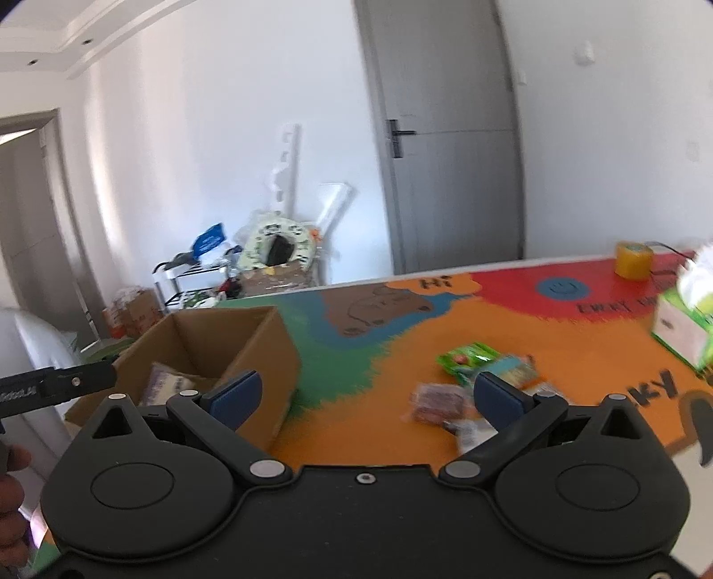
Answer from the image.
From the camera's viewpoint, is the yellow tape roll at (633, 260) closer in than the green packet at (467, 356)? No.
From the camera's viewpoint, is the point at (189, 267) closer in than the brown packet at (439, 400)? No.
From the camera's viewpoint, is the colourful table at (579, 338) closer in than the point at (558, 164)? Yes.
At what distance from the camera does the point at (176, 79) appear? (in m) 1.586 metres.
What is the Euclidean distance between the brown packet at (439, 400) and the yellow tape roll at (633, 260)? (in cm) 46.2 centimetres.
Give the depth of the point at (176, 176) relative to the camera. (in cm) 187.2 centimetres.
